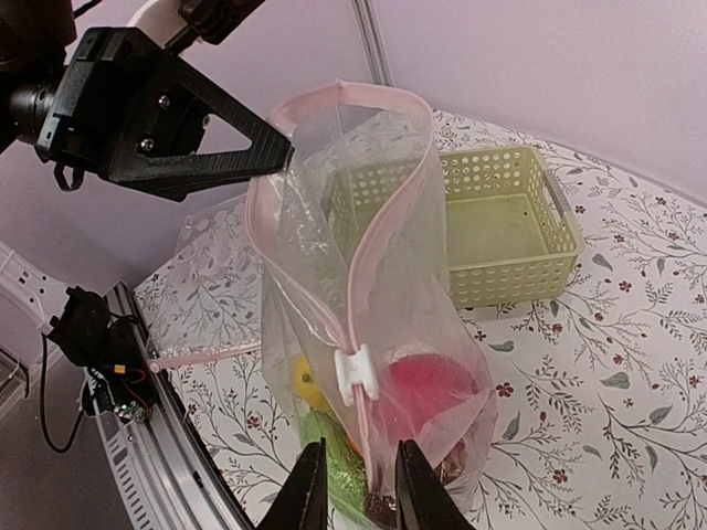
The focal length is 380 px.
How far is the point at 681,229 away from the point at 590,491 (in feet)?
1.25

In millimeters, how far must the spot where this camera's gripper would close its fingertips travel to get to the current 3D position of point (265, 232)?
93

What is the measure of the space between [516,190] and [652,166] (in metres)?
0.26

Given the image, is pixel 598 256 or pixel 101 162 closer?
pixel 101 162

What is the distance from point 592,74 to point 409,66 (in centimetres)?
41.1

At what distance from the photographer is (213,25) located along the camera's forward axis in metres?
0.17

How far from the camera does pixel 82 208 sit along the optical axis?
53.4 cm

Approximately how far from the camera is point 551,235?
0.41m

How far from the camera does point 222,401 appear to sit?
41.3 centimetres

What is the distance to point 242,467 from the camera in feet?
1.15

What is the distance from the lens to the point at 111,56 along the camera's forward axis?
0.389 ft

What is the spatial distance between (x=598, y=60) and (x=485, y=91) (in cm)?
24.6

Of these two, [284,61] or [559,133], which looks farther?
[284,61]

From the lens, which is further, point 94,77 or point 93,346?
point 93,346

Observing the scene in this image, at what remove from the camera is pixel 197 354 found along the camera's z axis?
461 mm

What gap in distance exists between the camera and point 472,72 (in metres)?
0.64

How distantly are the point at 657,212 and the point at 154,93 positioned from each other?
23.56 inches

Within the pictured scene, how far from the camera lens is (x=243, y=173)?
15.2 centimetres

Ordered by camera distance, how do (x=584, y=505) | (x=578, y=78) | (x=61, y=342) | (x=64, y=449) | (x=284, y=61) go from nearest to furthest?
(x=584, y=505) < (x=61, y=342) < (x=64, y=449) < (x=578, y=78) < (x=284, y=61)

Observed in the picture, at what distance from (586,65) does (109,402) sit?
0.89 metres

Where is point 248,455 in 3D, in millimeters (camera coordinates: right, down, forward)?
(-115, 207, 359)

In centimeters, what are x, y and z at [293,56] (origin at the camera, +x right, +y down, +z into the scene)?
(-12.4, -41.6, 67.6)

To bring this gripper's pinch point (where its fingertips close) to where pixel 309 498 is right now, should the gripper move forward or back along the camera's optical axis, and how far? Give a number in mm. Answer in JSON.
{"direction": "back", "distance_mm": 27}

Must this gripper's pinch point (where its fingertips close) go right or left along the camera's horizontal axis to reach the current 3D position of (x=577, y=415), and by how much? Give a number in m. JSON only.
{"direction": "right", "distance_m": 0.212}

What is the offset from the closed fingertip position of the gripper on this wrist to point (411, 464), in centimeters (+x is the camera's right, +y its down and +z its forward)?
(1.2, -0.6, -1.6)

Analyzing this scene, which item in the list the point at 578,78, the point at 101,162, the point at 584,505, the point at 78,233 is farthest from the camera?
the point at 78,233

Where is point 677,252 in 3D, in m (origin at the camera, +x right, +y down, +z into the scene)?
(0.426, -0.014, 0.370)
